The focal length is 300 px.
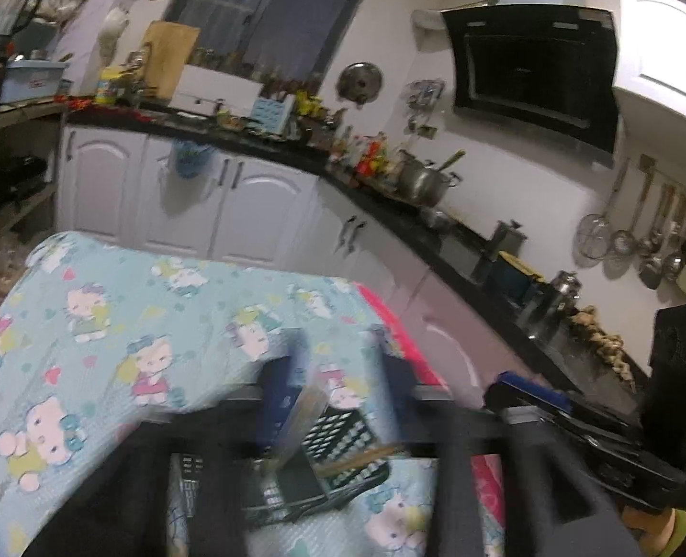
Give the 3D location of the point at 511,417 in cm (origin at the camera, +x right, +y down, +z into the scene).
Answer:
(4.8, 3.9, 6.7)

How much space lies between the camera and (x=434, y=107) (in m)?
1.50

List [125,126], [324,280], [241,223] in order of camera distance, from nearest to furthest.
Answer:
[324,280] < [125,126] < [241,223]

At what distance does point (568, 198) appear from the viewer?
857mm

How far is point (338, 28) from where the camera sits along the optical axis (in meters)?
1.42

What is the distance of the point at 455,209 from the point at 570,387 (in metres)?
1.11

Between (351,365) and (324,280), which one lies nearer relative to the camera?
(351,365)

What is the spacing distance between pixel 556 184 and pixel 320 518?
1.26 metres

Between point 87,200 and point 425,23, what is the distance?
2.26 m

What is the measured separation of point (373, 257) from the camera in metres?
0.96

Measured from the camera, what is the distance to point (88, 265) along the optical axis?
0.38 metres

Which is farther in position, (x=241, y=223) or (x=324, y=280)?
(x=241, y=223)

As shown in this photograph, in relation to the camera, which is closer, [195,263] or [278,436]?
[278,436]

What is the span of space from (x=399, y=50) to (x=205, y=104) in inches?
53.11

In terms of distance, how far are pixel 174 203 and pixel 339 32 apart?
149.4 cm

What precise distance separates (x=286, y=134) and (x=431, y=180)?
97.4 centimetres

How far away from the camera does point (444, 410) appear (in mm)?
72

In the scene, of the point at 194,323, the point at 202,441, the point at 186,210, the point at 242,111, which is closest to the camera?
the point at 202,441

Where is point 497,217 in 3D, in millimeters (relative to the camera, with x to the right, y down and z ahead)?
(678, -258, 1146)

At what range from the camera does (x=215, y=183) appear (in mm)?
1163

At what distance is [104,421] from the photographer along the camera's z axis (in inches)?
8.59

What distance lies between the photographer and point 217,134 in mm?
1120

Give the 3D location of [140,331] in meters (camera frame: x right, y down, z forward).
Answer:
(-0.294, 0.080, 0.353)
